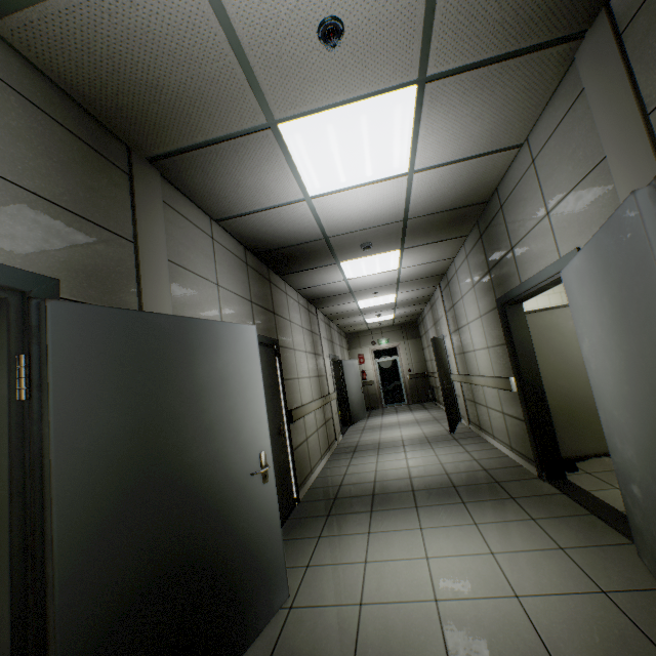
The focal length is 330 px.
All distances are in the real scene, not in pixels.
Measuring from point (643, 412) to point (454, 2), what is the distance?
7.40 ft

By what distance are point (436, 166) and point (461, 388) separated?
547 cm

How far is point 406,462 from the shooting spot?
5344 mm

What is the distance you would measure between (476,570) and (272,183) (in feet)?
11.4

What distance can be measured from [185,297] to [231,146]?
3.90 feet

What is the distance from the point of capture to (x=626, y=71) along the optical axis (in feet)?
5.69

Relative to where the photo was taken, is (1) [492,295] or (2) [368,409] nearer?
(1) [492,295]

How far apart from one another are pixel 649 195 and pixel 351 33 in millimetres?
1593

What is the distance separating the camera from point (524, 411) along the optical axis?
3.95m

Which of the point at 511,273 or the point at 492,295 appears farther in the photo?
the point at 492,295

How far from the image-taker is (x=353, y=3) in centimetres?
159

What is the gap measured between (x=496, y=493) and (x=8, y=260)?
4463 mm

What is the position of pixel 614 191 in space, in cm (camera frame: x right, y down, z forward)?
(174, -83, 200)

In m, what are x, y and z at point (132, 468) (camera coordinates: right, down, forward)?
(-0.94, 0.68, 1.57)

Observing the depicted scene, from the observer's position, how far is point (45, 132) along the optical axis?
1.66 metres

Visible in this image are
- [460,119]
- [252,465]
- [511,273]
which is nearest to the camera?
[252,465]

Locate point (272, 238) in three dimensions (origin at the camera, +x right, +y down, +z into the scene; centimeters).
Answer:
(-67, -108, 395)

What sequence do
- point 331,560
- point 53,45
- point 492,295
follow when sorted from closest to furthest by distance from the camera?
point 53,45 → point 331,560 → point 492,295

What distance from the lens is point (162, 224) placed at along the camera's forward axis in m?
2.44

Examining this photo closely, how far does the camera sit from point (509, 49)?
6.46 ft

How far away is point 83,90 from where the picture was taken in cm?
181

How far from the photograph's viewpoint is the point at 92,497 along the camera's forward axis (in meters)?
1.40

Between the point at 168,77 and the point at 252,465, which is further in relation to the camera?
the point at 252,465
